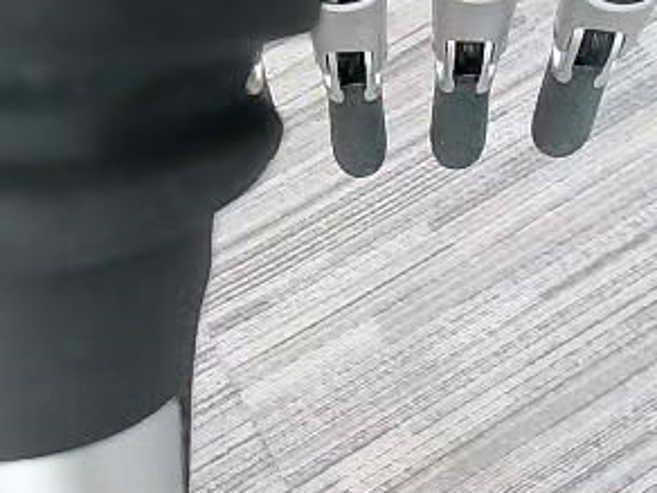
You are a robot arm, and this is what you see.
Who's farther from the camera here, point (x=289, y=219) or point (x=523, y=462)? point (x=289, y=219)
How far off is point (x=79, y=426) from whoever took this picture (mm)? Number only. 63
Less than 400 mm between the lens and point (x=552, y=363)? True or false? False
Say the depth of point (x=158, y=334). Answer in mm. Number only. 65
Camera distance of point (x=624, y=345) (mm)? Number only. 614
How far is it from point (x=289, y=219) over to point (x=523, y=462) (mm)? Number only. 311
Let me check the distance from point (x=79, y=426) to point (x=565, y=246). Answer in mm. Number only. 646
Point (x=565, y=246) — depth (mm)? Number only. 662
